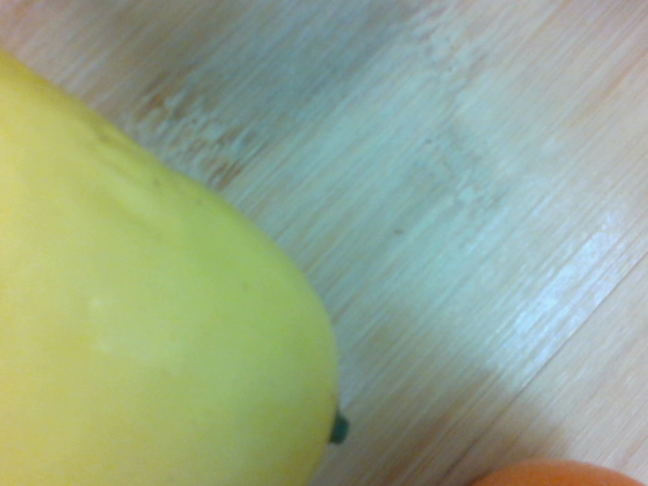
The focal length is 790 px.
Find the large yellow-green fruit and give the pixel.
(85, 298)
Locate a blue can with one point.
I can't find the blue can in this picture.
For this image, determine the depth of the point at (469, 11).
144 millimetres
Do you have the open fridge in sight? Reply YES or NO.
NO
